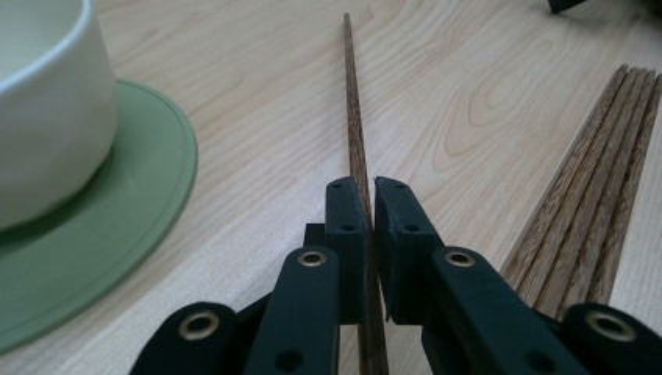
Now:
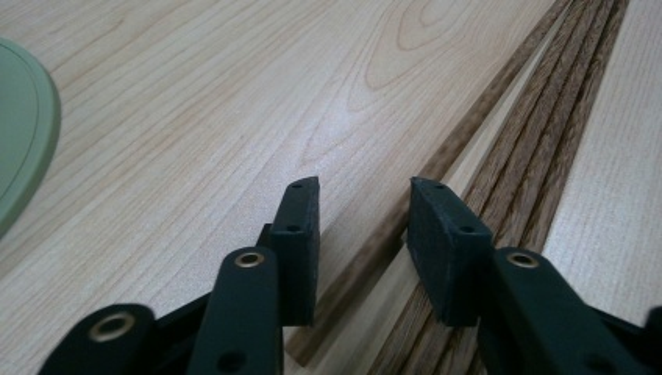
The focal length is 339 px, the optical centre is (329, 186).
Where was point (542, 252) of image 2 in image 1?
[609, 302]
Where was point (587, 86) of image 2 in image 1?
[633, 169]
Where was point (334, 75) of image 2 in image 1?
[419, 141]
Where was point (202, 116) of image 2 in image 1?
[313, 163]
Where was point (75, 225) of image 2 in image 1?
[216, 242]
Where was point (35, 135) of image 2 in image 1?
[182, 166]
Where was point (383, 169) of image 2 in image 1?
[467, 221]
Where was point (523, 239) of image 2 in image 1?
[592, 289]
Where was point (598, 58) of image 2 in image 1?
[639, 147]
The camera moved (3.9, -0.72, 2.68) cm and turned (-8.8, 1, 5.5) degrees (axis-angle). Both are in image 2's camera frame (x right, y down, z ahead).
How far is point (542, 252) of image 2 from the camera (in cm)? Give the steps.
Match in image 1: (609, 302)
Lens distortion: small
Without the rotation = (609, 302) rotated by (8.8, -1, -5.5) degrees = (597, 220)
Parallax in x = 597 - 542 = 55 px
Pixels from centre = 597 - 329 = 268 px
Depth = (focal length * move right - pixels from centre * move ahead) / parallax = (339 * 3.9 - 268 * 2.68) / 55 = (1322.1 - 718.24) / 55 = 603.86 / 55 = 11.0 cm
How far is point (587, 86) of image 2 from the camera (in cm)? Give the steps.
Match in image 1: (633, 169)
Lens distortion: small
Without the rotation = (633, 169) rotated by (8.8, -1, -5.5) degrees = (625, 87)
Parallax in x = 625 - 587 = 38 px
Pixels from centre = 625 - 329 = 296 px
Depth = (focal length * move right - pixels from centre * move ahead) / parallax = (339 * 3.9 - 296 * 2.68) / 38 = (1322.1 - 793.28) / 38 = 528.82 / 38 = 13.9 cm
